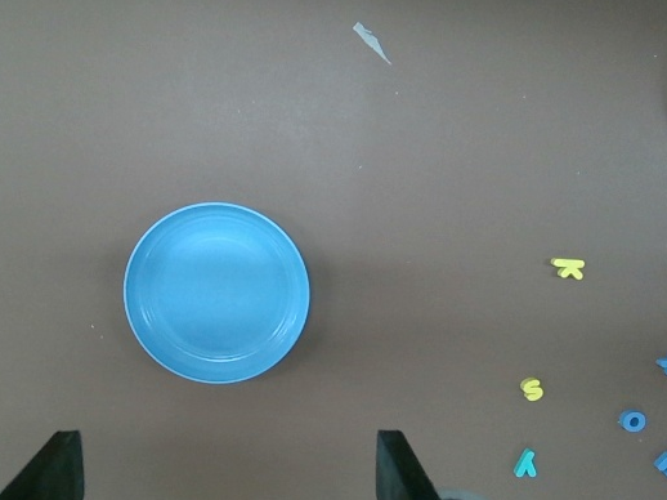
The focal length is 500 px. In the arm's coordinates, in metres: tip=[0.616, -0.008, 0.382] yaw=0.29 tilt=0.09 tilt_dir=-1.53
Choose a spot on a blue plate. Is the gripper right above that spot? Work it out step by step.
Blue plate: pixel (216, 289)
Spot straight below the gripper: (261, 248)
Offset right in the image ~ -0.050 m
Offset up in the image ~ -0.045 m
Image right, in the arm's axes = (cos(yaw), sin(yaw)) = (cos(0.29), sin(0.29)) = (0.958, 0.286)
Image up, in the arm's axes = (-sin(yaw), cos(yaw)) = (-0.286, 0.958)
Move = offset right * image right + offset up * image up = -0.050 * (0.958, 0.286) + (-0.045) * (-0.286, 0.958) = (-0.035, -0.057) m
New position = tip + move = (0.616, -0.008) + (-0.035, -0.057) = (0.581, -0.065) m
Length of the move = sqrt((-0.035)**2 + (-0.057)**2) = 0.067 m
Lined up (within 0.02 m)? 0.067 >= 0.02, so no
